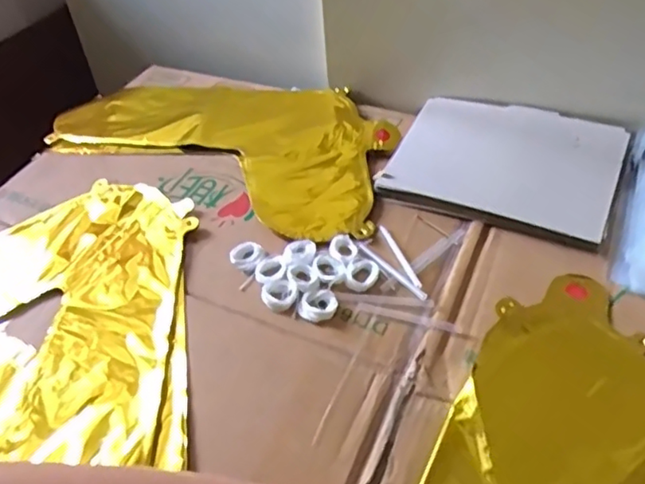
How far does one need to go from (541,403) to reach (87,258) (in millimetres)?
386

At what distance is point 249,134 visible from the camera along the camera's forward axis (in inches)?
26.36

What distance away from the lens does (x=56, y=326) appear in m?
0.48

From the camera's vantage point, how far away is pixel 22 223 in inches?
23.00

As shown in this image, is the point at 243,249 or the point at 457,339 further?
the point at 243,249

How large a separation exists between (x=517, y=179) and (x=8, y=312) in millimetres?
470

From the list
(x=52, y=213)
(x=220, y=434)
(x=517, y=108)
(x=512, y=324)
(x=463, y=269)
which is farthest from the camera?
(x=517, y=108)

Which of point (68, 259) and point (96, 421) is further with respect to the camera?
point (68, 259)

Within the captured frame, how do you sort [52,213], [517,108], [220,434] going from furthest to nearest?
[517,108]
[52,213]
[220,434]

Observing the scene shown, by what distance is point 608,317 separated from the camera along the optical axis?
473mm

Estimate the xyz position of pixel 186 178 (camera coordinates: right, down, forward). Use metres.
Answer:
(-0.143, -0.067, 0.630)

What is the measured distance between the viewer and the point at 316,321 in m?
0.48

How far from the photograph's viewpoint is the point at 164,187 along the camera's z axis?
0.62 meters

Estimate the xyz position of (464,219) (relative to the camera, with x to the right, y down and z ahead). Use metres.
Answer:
(0.127, -0.021, 0.559)

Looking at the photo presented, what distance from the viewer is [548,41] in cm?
63.9

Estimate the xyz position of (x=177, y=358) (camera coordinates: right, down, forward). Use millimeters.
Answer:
(-110, 87, 457)

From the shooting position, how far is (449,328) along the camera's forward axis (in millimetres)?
474

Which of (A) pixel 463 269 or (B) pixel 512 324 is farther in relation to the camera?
(A) pixel 463 269

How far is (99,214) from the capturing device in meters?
0.59

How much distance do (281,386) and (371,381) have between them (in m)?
0.06

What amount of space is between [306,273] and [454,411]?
16.2 cm

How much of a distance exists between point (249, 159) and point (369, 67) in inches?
7.08

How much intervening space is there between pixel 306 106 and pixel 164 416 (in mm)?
415
